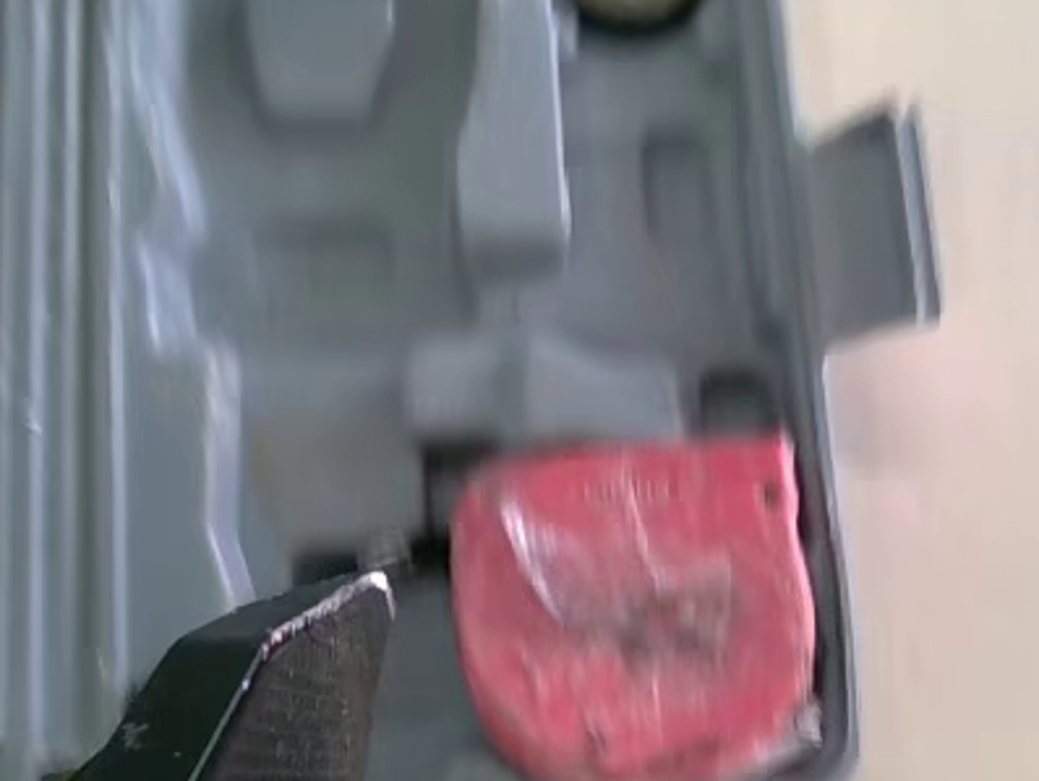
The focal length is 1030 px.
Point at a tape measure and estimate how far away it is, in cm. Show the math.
Pixel: (635, 607)
Edge pixels: (456, 646), (811, 600)
Apparent span = sqrt((811 - 456)^2 + (646 - 600)^2) = 358 px
True span: about 5.7 cm
Depth = focal length * true span / apparent span = 1030 * 5.7 / 358 = 16.4 cm
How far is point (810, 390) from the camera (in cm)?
17.9
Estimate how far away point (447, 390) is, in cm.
17.5
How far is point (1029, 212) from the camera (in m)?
0.213
